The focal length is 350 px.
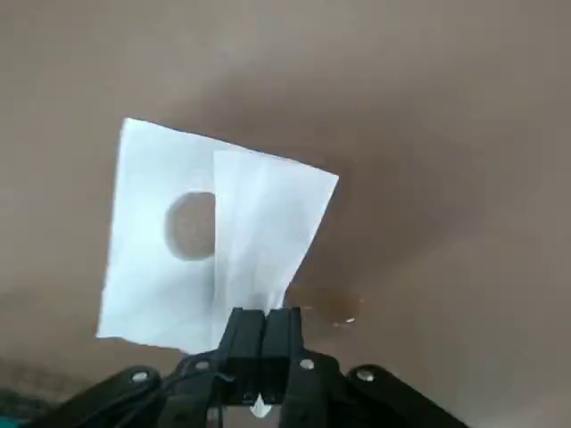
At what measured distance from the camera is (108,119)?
0.522ft

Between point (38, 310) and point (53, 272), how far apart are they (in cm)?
2.8

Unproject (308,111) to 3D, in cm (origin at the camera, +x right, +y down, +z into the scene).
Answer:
(0.9, -5.0, 16.2)

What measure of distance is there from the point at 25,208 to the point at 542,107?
0.260 meters

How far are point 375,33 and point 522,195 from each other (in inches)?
4.53

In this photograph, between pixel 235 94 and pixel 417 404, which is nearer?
pixel 417 404

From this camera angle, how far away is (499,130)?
169 millimetres

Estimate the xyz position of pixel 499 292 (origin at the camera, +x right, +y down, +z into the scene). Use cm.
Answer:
(12.5, 4.4, 20.3)

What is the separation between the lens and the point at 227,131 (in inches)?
6.44

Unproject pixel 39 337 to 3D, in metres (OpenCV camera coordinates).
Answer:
(-0.146, 0.070, 0.200)

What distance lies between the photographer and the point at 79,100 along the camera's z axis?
156mm

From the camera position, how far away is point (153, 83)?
154 millimetres

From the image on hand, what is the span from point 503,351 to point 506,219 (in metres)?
0.093

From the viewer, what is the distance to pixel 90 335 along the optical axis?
0.660 feet

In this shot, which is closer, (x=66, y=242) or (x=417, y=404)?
(x=417, y=404)

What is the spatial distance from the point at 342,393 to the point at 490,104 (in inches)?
5.89

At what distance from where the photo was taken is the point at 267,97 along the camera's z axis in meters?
0.159

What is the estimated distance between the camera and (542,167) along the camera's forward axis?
17.7 cm

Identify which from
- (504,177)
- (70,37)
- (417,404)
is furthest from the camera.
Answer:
(504,177)

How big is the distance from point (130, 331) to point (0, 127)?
126 millimetres

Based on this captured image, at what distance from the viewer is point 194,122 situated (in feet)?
0.529

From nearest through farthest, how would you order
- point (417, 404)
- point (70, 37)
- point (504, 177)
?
point (417, 404)
point (70, 37)
point (504, 177)
